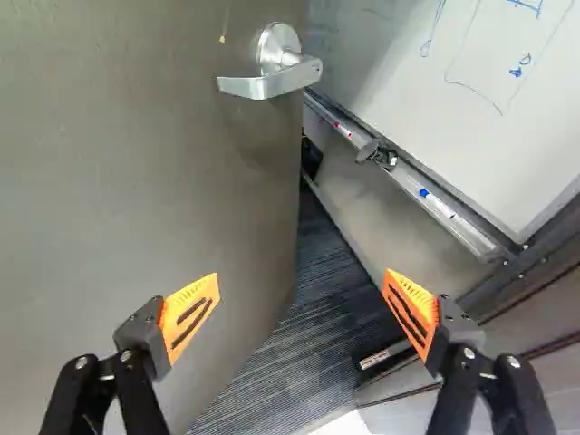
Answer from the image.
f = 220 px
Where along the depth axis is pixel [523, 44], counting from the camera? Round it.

~38 cm.

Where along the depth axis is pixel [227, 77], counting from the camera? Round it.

~24 cm.

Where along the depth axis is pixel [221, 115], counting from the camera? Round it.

~27 cm.

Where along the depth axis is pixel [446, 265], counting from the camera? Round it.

~80 cm.

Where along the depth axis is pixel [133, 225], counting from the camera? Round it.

~24 cm.

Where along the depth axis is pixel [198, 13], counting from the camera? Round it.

~19 cm.

